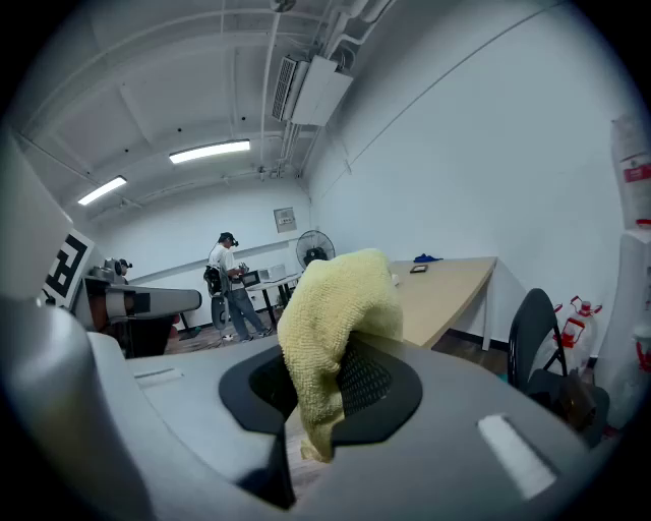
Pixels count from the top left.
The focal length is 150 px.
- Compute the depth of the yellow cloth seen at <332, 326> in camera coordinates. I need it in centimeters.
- It's about 8.1 centimeters away.
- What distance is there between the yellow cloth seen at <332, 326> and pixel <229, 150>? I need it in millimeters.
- 2623 millimeters or so.
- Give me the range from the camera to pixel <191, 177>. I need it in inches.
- I'd estimate 91.4 inches.
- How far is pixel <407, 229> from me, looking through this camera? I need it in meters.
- Approximately 1.419 meters.
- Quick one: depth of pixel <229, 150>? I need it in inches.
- Its depth is about 67.5 inches.
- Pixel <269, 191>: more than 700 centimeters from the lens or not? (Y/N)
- N.
